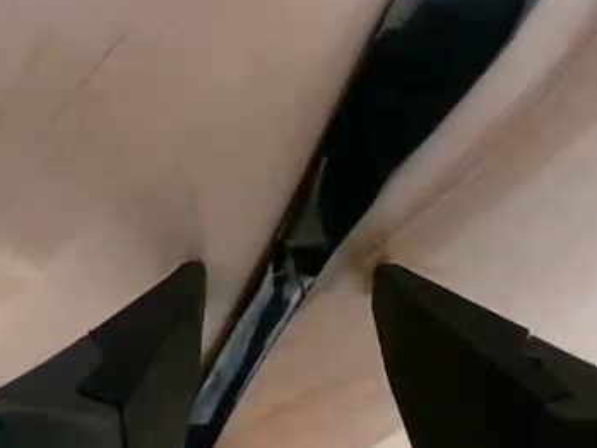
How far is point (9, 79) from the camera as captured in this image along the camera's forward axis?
80 mm

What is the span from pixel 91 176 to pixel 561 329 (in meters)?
0.101

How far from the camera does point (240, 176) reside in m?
0.095

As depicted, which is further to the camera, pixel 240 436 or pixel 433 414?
pixel 240 436

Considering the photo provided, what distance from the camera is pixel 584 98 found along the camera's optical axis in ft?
0.315

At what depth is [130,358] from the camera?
0.066m

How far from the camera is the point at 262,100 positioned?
0.088 m

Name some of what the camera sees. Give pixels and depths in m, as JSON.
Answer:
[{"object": "dark slim knife", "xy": [378, 123], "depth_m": 0.093}]

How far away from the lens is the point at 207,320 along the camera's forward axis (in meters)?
0.111

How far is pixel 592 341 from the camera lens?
128 millimetres

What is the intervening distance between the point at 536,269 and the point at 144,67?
0.084m

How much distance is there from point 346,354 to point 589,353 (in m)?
0.055

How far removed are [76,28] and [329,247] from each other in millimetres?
58

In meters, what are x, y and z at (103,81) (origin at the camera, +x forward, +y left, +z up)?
(0.083, 0.030, 0.022)

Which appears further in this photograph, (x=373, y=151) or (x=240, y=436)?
(x=240, y=436)

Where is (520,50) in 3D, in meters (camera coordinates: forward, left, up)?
(0.090, -0.035, 0.028)

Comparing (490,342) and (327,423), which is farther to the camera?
(327,423)

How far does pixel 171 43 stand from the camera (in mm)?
81
